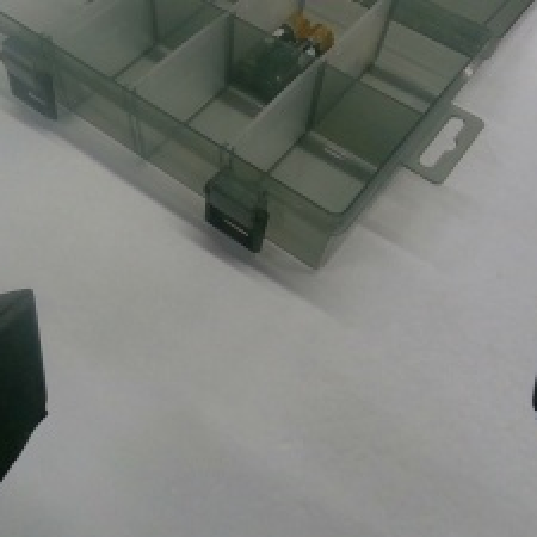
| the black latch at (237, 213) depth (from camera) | 19.5 cm. |
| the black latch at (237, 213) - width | 2.8 cm. |
